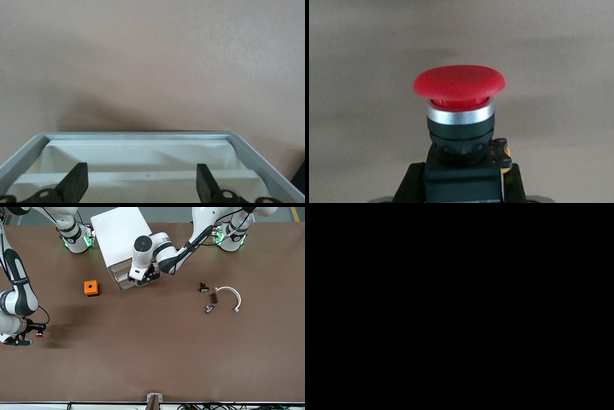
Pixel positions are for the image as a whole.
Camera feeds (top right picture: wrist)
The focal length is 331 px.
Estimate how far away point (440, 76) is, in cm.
13.5
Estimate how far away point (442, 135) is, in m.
0.131
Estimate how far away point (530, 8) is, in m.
0.192
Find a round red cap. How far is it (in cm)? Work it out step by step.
Pixel: (459, 83)
Edges: (413, 88), (504, 88)
Apparent size = 504 - 413 = 91 px
Physical size ≈ 3.6 cm
Depth = focal length * physical size / apparent size = 331 * 3.6 / 91 = 13.1 cm
